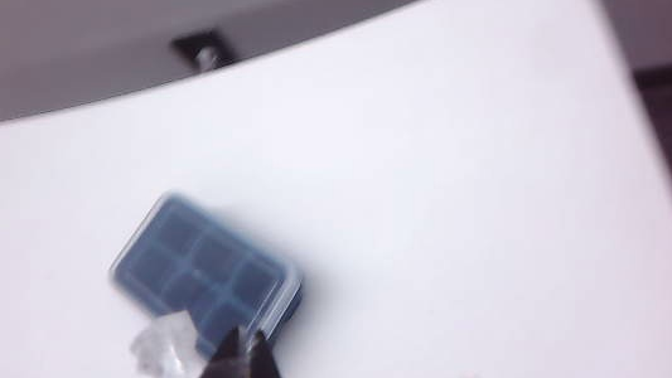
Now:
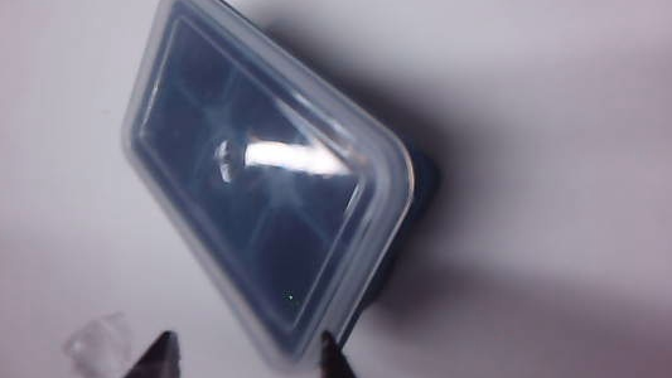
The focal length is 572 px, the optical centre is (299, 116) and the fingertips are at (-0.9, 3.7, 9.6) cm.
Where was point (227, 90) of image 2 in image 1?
[195, 244]
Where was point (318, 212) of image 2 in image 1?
[248, 301]
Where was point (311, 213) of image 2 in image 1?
[244, 302]
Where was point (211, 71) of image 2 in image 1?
[181, 237]
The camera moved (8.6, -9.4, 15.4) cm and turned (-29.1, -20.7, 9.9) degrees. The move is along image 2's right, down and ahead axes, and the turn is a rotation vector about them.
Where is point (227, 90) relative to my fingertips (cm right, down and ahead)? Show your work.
Same point in image 1: (195, 244)
Lens distortion: small
Corrected for the turn = (195, 244) rotated by (29.1, 20.7, -9.9) degrees = (405, -58)
Disparity in x = 405 - 227 = 178 px
Pixels from centre = 405 - 299 = 106 px
Depth = (focal length * move right - pixels from centre * move ahead) / disparity = (572 * 8.6 - 106 * 15.4) / 178 = (4919.2 - 1632.4) / 178 = 3286.8 / 178 = 18.5 cm
Right of the camera = (x - centre x) * depth / focal length = (227 - 299) * 18.5 / 572 = -2.3 cm
Down from the camera = (y - centre y) * depth / focal length = (90 - 116) * 18.5 / 572 = -0.8 cm
Offset = (right, down, depth) - fingertips = (-2.3, -0.8, 18.5) - (-0.9, 3.7, 9.6) = (-1.4, -4.5, 8.9) cm
Between the fingers? no
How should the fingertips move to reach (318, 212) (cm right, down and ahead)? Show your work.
Same point in image 1: (248, 301)
Lens distortion: small
Corrected for the turn = (248, 301) rotated by (29.1, 20.7, -9.9) degrees = (468, -10)
Disparity in y = -10 - 212 = -222 px
Pixels from centre = -10 - 116 = -126 px
Depth = (focal length * move down - pixels from centre * move ahead) / disparity = (572 * (-9.4) - (-126) * 15.4) / (-222) = (-5376.8 - (-1940.4)) / (-222) = -3436.4 / (-222) = 15.5 cm
Right of the camera = (x - centre x) * depth / focal length = (318 - 299) * 15.5 / 572 = 0.5 cm
Down from the camera = (y - centre y) * depth / focal length = (212 - 116) * 15.5 / 572 = 2.6 cm
Offset = (right, down, depth) - fingertips = (0.5, 2.6, 15.5) - (-0.9, 3.7, 9.6) = (1.4, -1.1, 5.9) cm
Between the fingers? no
